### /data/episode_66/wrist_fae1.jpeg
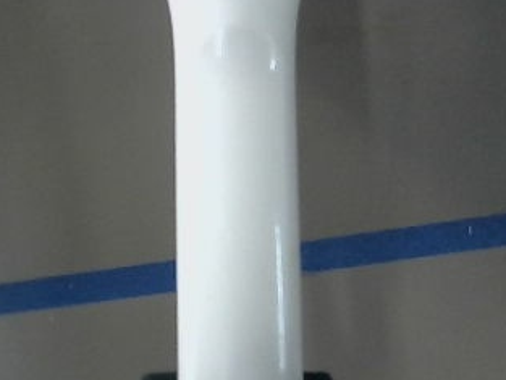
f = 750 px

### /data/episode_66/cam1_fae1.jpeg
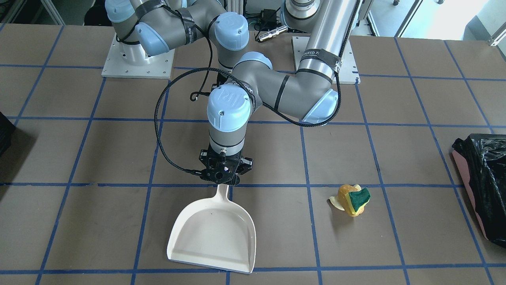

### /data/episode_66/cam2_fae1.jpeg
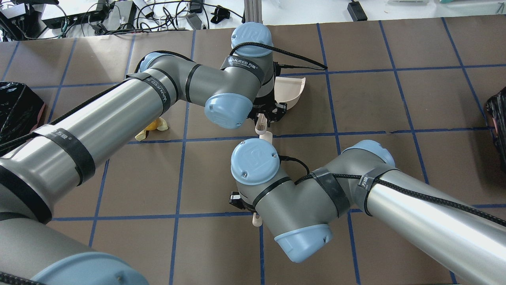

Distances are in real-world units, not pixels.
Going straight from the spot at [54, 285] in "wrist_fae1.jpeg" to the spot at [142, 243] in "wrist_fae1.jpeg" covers 29 mm.
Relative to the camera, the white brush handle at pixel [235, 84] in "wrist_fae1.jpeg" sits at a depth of 136 mm.
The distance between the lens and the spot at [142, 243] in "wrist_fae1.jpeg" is 216 mm.
